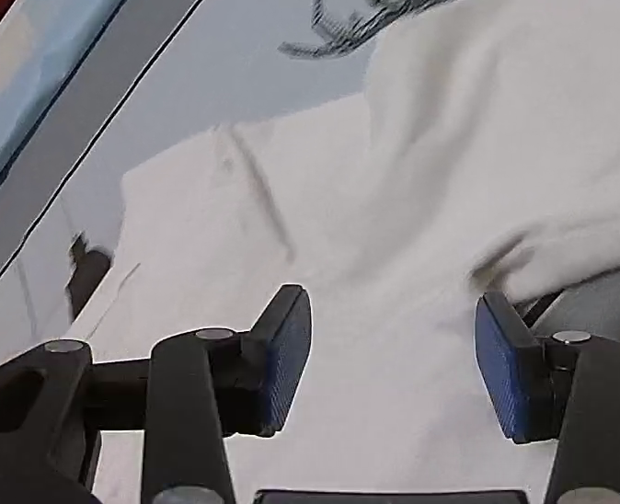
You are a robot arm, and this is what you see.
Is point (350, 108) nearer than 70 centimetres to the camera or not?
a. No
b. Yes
b
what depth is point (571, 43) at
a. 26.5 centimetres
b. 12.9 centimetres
a
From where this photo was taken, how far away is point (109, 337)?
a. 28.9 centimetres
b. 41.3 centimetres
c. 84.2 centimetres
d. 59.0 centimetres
b
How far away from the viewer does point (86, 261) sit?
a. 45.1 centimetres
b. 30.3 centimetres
a
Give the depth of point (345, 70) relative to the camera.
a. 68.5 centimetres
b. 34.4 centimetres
b
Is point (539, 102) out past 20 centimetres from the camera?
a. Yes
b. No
a
